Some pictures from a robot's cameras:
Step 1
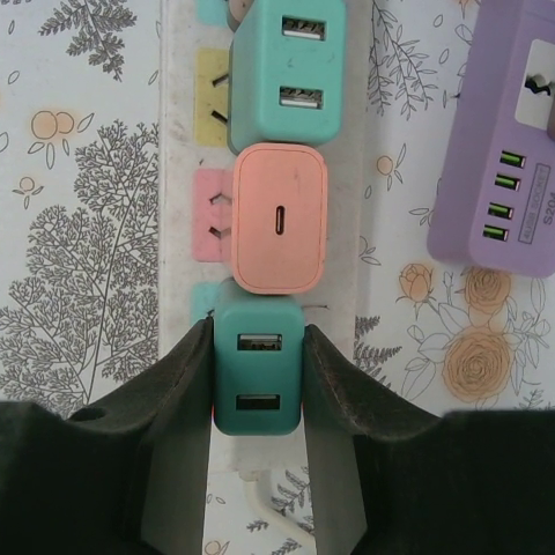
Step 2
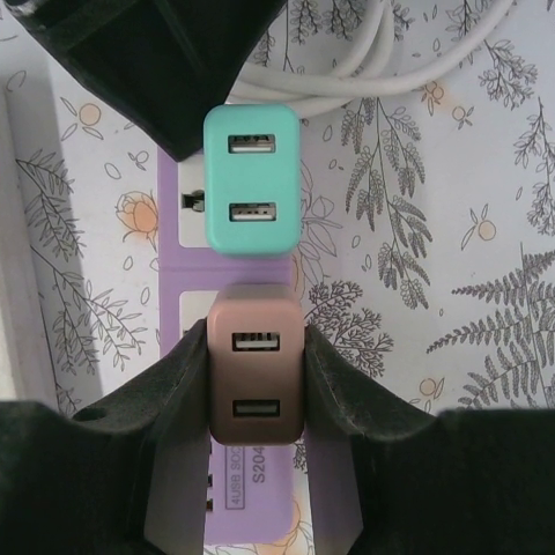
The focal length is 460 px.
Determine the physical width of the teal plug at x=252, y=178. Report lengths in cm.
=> 2.5 centimeters
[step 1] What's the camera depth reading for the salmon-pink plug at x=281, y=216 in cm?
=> 12.9 centimeters
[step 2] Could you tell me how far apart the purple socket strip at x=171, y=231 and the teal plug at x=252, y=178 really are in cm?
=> 5.5 centimeters
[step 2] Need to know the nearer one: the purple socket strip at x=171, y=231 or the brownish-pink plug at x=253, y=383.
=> the brownish-pink plug
